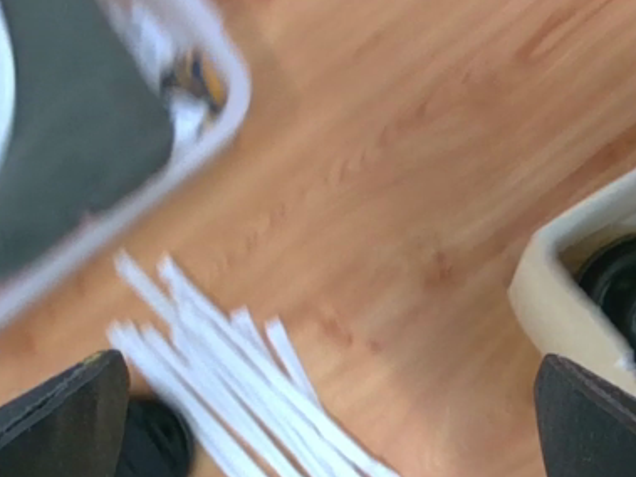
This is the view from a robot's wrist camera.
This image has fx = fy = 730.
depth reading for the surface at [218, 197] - 22 in
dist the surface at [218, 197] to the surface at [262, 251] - 2 in
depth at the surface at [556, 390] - 5 in
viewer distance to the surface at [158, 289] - 22 in
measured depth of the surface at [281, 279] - 21 in
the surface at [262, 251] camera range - 22 in
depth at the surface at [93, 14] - 20 in
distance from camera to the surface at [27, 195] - 18 in
